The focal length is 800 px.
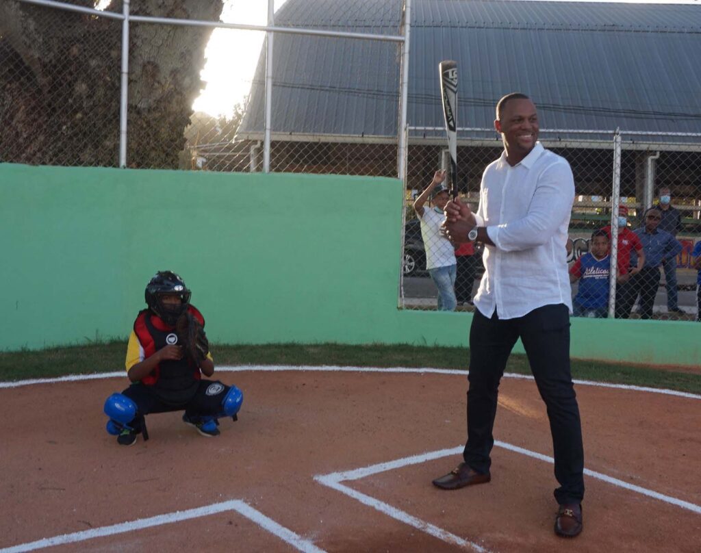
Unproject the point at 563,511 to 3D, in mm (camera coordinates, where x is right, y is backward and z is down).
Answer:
(1064, -3986, 1177)

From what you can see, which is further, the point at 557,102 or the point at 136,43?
the point at 557,102

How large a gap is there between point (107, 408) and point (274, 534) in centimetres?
185

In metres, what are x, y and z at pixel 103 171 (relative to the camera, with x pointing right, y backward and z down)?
(-2.70, -8.70, -1.15)

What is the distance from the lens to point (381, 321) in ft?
30.2

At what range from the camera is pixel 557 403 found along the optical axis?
4.04 metres

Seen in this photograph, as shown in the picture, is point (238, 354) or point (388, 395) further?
point (238, 354)

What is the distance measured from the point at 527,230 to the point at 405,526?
5.25 ft

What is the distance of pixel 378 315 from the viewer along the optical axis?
9.19 meters

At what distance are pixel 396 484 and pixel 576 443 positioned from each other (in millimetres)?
1094

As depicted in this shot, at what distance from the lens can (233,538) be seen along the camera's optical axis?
3781 millimetres

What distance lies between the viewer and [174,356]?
206 inches

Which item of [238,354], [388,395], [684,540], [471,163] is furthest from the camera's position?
[471,163]

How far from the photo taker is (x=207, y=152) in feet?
31.2

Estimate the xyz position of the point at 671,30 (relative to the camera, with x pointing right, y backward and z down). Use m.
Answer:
(9.00, -22.31, -6.89)

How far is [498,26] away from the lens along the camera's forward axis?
22312mm

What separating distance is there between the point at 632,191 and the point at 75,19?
11.2m

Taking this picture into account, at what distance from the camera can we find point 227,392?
5539 millimetres

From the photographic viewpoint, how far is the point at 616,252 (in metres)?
9.41

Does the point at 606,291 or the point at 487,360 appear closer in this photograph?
the point at 487,360

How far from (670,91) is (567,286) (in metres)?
18.6

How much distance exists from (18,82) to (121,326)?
3.09 m

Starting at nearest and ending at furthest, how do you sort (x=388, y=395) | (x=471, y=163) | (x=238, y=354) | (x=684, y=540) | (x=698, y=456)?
(x=684, y=540) < (x=698, y=456) < (x=388, y=395) < (x=238, y=354) < (x=471, y=163)
